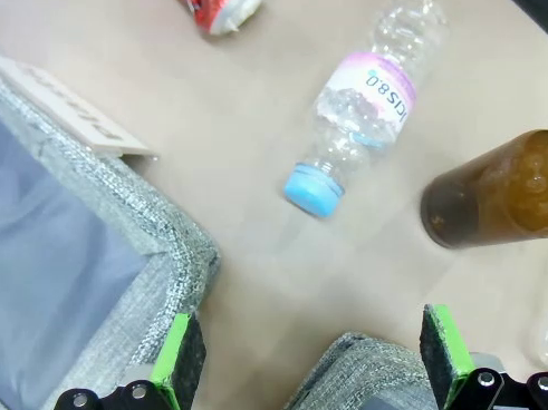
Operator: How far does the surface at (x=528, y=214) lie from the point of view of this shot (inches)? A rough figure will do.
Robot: ~6 inches
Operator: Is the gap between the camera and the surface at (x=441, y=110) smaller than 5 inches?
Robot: no
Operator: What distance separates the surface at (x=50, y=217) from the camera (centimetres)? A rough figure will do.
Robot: ~24 centimetres
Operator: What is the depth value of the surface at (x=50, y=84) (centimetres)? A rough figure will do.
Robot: ~23 centimetres
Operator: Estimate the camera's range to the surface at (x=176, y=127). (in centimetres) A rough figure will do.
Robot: ~26 centimetres
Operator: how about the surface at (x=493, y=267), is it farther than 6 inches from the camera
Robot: yes
